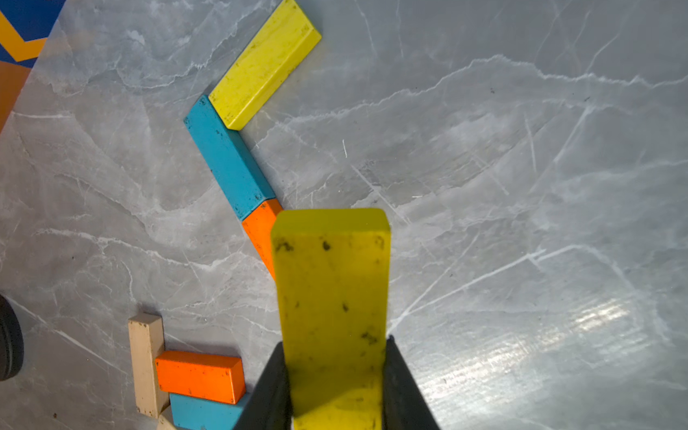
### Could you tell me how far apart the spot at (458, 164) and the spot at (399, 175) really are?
around 35 millimetres

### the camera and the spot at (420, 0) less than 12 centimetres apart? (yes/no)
no

